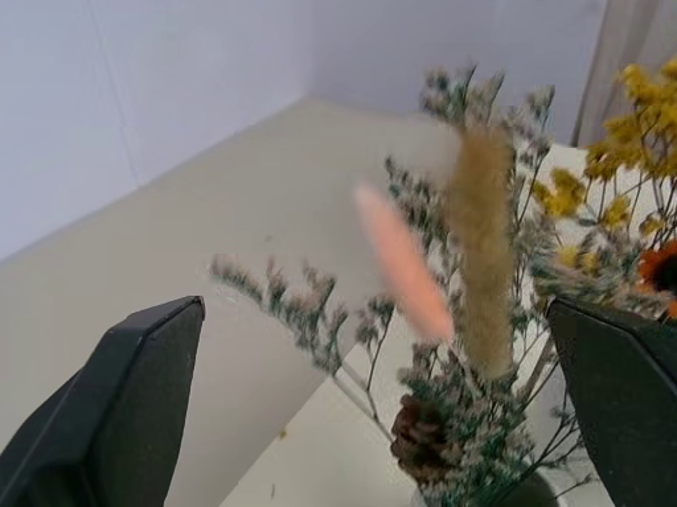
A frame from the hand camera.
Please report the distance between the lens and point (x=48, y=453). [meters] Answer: 0.059 m.
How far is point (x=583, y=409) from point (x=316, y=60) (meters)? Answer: 0.906 m.
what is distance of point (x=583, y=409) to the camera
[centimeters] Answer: 9.0 cm.
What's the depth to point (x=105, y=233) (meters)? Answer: 0.611 m.
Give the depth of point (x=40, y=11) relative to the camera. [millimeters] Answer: 526 mm.
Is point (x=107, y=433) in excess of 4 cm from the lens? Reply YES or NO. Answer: YES.
